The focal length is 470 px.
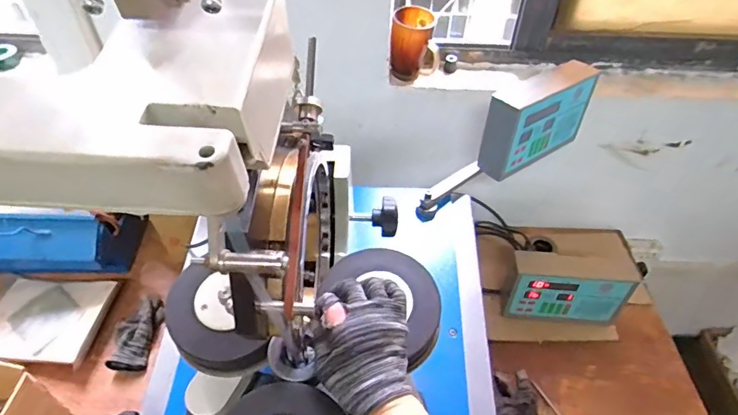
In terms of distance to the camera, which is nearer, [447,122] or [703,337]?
[447,122]

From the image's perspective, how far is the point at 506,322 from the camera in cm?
97.6

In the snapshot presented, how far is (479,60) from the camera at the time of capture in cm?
93.4

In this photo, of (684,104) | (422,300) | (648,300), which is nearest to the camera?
(422,300)

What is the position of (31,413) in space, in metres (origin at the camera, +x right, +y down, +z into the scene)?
(-0.515, 0.314, 0.710)

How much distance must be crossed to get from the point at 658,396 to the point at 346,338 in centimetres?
75.7

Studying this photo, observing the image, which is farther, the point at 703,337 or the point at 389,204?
the point at 703,337

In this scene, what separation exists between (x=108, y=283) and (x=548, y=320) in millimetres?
915

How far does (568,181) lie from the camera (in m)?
1.070

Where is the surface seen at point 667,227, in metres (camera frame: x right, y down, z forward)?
(0.733, 0.049, 1.145)

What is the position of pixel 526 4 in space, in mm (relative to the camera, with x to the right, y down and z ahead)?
(295, -380, 873)

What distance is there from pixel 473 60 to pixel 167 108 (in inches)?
33.30

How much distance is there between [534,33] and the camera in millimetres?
904

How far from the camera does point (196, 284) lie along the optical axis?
50.8 cm

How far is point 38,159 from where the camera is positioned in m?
0.171

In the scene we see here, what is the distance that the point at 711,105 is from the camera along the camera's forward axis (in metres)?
0.899

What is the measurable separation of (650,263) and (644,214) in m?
0.134

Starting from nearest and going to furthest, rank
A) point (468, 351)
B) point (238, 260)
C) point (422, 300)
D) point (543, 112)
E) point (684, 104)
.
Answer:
point (238, 260) < point (422, 300) < point (468, 351) < point (543, 112) < point (684, 104)

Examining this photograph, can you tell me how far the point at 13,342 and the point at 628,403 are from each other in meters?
1.172

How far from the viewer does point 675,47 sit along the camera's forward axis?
0.914 meters

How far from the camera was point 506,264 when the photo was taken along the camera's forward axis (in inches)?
40.24

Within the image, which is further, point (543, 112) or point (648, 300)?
point (648, 300)

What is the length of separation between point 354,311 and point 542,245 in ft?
2.334
